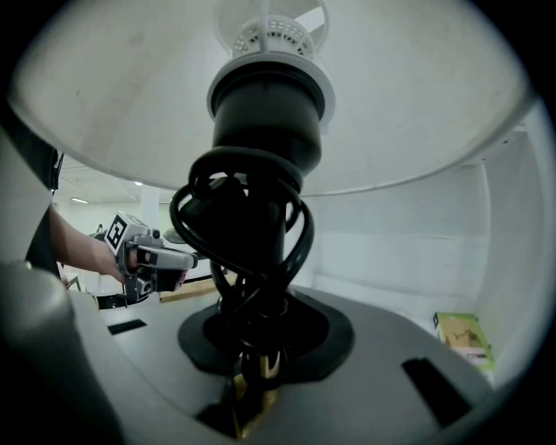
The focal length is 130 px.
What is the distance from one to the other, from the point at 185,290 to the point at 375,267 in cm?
102.5

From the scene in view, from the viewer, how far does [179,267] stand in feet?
0.592

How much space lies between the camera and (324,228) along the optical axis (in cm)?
57.5

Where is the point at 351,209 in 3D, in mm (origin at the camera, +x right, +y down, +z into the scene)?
(292, -49, 482)

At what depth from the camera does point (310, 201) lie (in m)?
0.621

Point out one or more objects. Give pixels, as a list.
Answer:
- stem (252, 251)
- cord (196, 217)

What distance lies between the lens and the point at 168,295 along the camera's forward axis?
0.580 m

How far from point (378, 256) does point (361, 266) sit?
0.075m

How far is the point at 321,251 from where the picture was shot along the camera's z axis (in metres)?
0.588

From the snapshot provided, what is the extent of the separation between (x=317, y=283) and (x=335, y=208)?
14.24 inches

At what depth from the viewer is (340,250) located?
1.701ft

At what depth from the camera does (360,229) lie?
0.457 m

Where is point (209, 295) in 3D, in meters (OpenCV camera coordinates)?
(-0.313, 0.342, 0.516)

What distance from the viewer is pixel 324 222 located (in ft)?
1.884

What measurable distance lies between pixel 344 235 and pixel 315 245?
15.1cm
